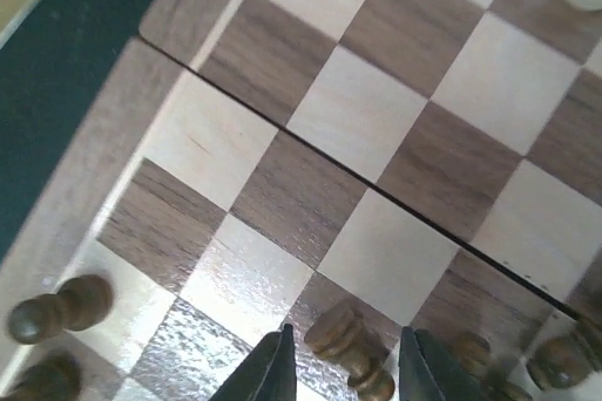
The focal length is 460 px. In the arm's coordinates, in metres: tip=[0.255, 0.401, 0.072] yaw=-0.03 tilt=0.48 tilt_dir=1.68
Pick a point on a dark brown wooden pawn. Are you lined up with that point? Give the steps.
Dark brown wooden pawn: pixel (81, 304)
Spot straight below the gripper: (353, 315)
Offset right in the image ≈ -0.076 m
Offset up in the image ≈ 0.004 m
Image right, in the arm's axes = (cos(yaw), sin(yaw)) = (cos(-0.03), sin(-0.03)) = (1.000, -0.030)
Image up, in the arm's axes = (-sin(yaw), cos(yaw)) = (0.030, 1.000)
Move = offset right × image right + offset up × image up = -0.076 × (1.000, -0.030) + 0.004 × (0.030, 1.000) = (-0.076, 0.006) m
Goal = tip + move = (0.255, 0.401) + (-0.076, 0.006) = (0.179, 0.407) m
Length of the move = √((-0.076)² + 0.006²) = 0.076 m
Lined up (within 0.02 m)? 0.076 ≥ 0.02, so no
